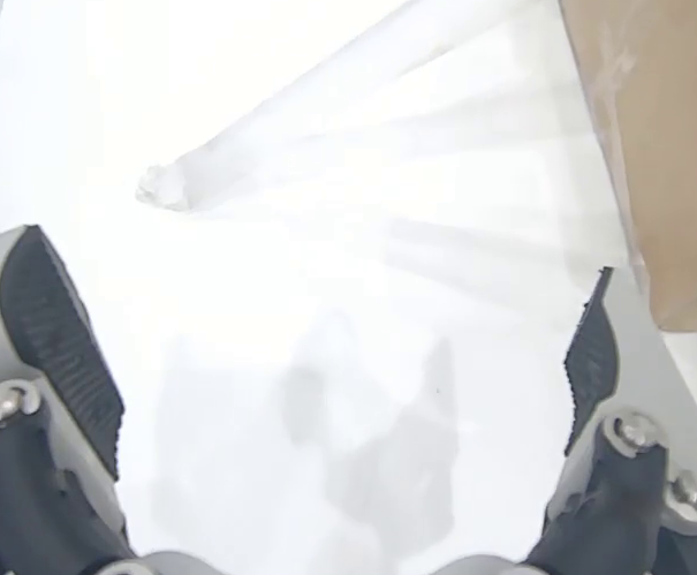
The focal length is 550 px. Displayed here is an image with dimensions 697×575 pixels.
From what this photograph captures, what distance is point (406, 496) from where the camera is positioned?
0.754 feet

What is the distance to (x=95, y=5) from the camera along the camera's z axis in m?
0.335

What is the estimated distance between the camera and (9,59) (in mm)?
325

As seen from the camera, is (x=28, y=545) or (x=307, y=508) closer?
(x=28, y=545)

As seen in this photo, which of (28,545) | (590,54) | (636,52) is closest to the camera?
(28,545)

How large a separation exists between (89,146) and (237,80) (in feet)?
0.307

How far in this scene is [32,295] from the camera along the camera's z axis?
0.097m

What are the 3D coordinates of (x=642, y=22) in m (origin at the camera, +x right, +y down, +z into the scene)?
(0.118, -0.107, 0.217)

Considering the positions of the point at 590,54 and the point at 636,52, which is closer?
the point at 636,52

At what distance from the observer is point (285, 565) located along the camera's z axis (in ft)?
0.734

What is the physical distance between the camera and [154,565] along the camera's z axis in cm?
6.6

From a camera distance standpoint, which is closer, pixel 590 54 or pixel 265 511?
pixel 265 511

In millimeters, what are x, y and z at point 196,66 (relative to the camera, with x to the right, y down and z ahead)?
(-90, -132, 312)

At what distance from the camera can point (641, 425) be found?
3.58 inches

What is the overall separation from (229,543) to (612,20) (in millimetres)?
282

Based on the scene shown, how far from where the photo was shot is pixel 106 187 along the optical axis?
0.947 ft

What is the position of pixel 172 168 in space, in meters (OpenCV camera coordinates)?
(-0.093, -0.063, 0.281)

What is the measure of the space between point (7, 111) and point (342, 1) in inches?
8.47

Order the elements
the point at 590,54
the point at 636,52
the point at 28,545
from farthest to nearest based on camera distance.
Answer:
the point at 590,54
the point at 636,52
the point at 28,545

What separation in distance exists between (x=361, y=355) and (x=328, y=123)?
4.98 inches

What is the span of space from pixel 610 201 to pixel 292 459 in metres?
0.189

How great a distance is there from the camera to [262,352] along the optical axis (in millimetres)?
254

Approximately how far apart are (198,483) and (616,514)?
19.4 centimetres
